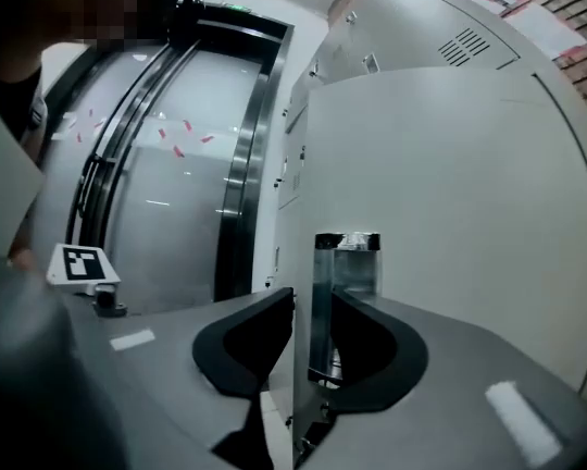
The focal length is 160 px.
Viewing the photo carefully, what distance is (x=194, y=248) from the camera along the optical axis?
34.54 inches

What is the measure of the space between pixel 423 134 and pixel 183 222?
107.9cm

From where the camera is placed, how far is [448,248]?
0.136 metres

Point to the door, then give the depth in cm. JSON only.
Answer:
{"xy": [457, 192], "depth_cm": 12.5}

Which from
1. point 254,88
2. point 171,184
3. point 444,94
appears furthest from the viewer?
point 254,88

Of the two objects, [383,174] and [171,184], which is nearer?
[383,174]

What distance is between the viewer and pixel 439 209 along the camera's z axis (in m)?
0.146

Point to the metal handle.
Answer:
(347, 257)

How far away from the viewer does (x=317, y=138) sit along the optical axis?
1.516ft

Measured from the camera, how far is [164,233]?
82.9 cm

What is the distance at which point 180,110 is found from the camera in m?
0.872

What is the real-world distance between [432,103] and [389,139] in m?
0.088

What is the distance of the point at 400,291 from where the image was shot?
192 millimetres

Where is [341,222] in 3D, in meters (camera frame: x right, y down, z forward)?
(0.100, -0.025, 0.328)

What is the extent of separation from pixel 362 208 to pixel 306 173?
30.7cm

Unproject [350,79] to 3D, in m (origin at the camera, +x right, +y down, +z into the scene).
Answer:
(0.143, -0.417, 0.312)

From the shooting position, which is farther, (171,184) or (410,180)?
(171,184)

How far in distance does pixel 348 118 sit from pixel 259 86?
1.279 m

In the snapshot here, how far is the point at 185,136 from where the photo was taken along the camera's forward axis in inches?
34.75
